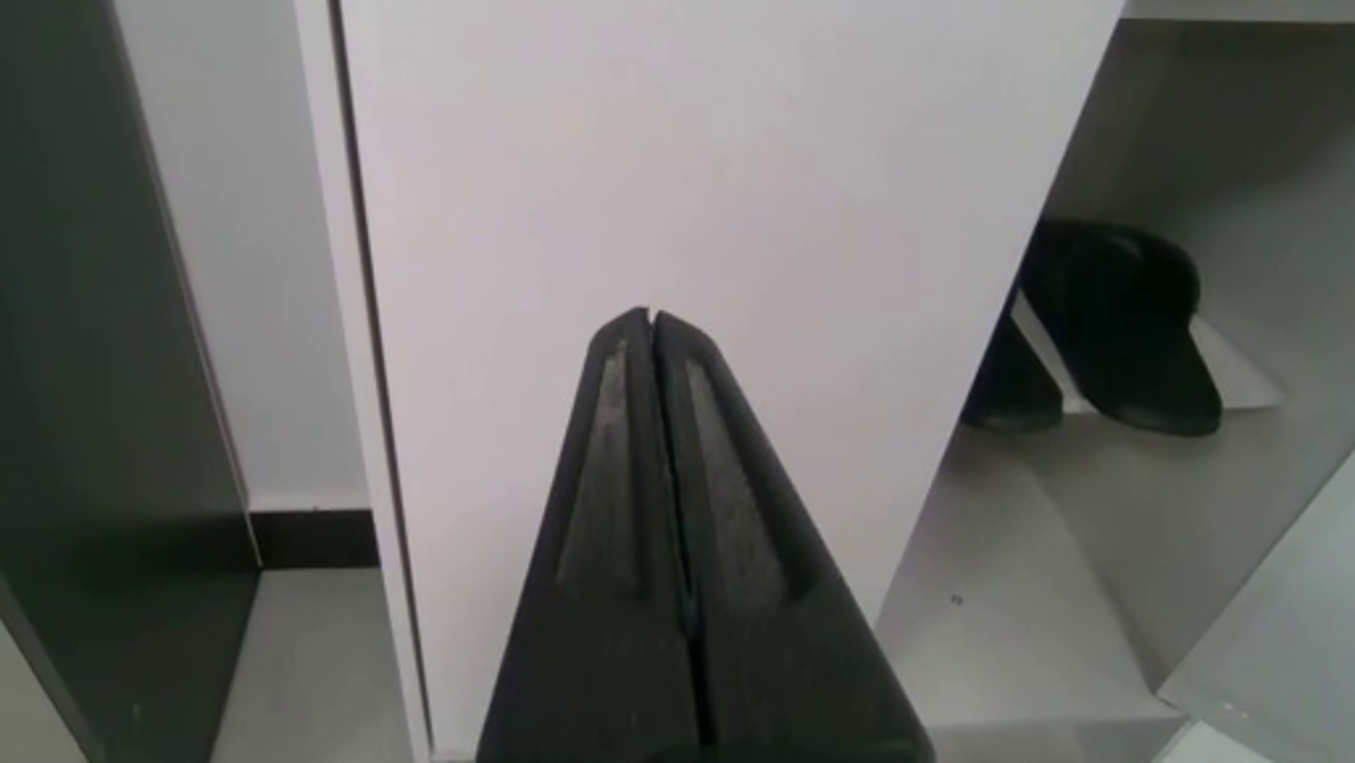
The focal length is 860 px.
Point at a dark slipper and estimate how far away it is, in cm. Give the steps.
Location: (1106, 274)
Opposite edges: (1053, 341), (1190, 315)
Size in the image = √((1190 − 1053)² + (341 − 315)²) = 139 px
Physical size ≈ 8.9 cm
Distance from the camera = focal length × physical size ÷ size in the image = 860 × 8.9 ÷ 139 = 55.1 cm
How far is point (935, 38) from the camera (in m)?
0.296
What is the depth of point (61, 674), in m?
0.474
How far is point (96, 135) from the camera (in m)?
0.519
